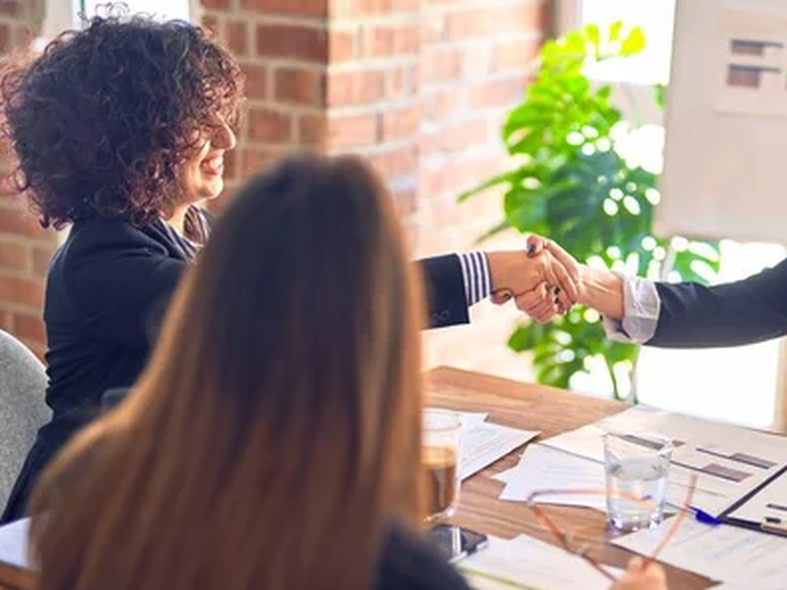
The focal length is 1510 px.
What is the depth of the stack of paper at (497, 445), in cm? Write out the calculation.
Edges: (461, 435), (537, 435)
Real span parallel to the image plane ≈ 10.2 cm
Span in the image = 537 - 461 = 76 px
Distance = focal length × real span / span in the image = 1510 × 10.2 / 76 = 202.7 cm
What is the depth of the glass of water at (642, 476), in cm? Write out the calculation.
Edges: (628, 432), (628, 532)
Real span parallel to the image plane ≈ 11.7 cm
Span in the image = 532 - 432 = 100 px
Distance = focal length × real span / span in the image = 1510 × 11.7 / 100 = 176.7 cm
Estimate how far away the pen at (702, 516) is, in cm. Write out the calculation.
Edges: (680, 507), (721, 523)
Real span parallel to the image plane ≈ 5.2 cm
Span in the image = √((721 - 680)² + (523 - 507)²) = 44 px
Distance = focal length × real span / span in the image = 1510 × 5.2 / 44 = 178.5 cm
